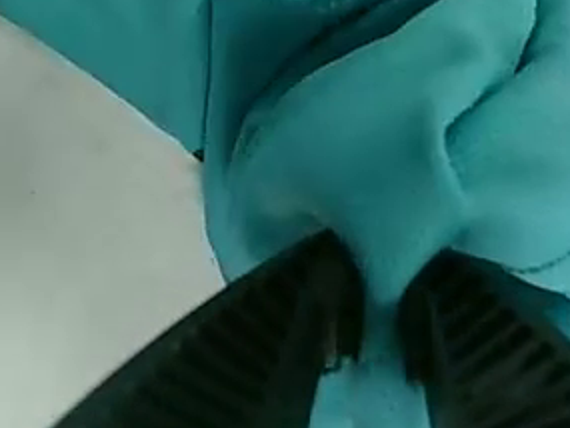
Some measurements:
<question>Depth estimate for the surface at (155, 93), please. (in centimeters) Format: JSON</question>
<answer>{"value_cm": 20.7}</answer>
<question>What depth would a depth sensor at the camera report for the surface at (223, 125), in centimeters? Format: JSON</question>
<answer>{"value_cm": 20.3}</answer>
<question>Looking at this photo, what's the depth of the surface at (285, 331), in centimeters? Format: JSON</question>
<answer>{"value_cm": 11.4}</answer>
